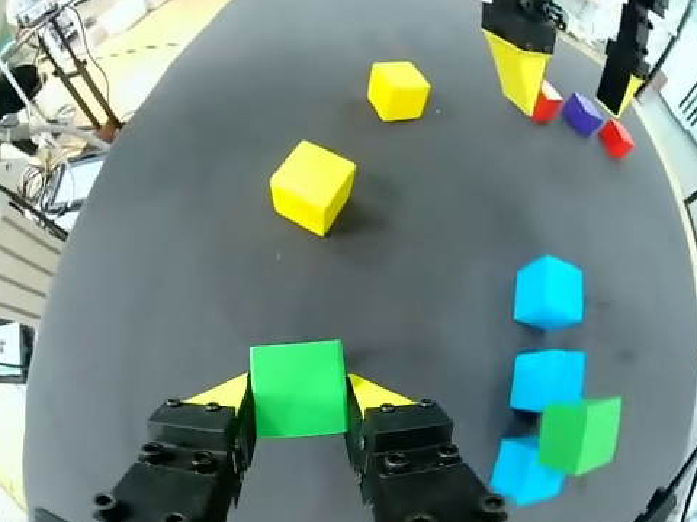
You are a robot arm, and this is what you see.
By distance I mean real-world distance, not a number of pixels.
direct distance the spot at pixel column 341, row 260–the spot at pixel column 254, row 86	6.0 inches
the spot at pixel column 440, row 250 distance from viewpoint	6.4 inches
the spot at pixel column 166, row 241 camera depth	5.8 inches
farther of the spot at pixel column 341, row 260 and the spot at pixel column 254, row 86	the spot at pixel column 254, row 86
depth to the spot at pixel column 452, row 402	5.4 inches
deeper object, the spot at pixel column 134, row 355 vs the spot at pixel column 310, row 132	the spot at pixel column 310, row 132
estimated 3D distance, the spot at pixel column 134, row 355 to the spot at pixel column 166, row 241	2.6 inches
